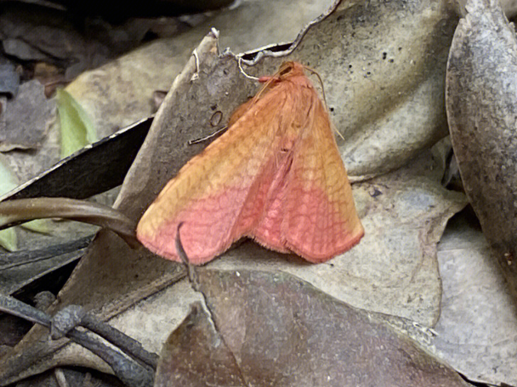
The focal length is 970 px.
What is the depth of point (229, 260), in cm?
12.8
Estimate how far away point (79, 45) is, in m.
0.164
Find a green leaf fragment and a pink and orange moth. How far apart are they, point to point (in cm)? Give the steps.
Green leaf fragment: at (73, 124), depth ≈ 14.7 cm
Pink and orange moth: at (262, 183), depth ≈ 13.3 cm
Offset in the image plane ≈ 3.1 cm
Depth offset = 14.7 − 13.3 = 1.4 cm
Distance = √(offset in the image plane² + depth offset²) = √(3.1² + 1.4²) = 3.4 cm
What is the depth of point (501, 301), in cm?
13.1
